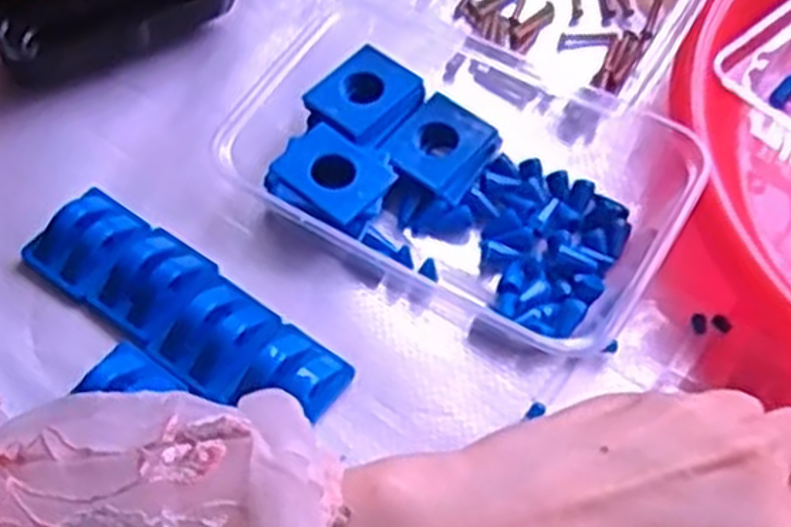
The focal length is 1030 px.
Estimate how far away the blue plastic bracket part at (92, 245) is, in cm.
41.2
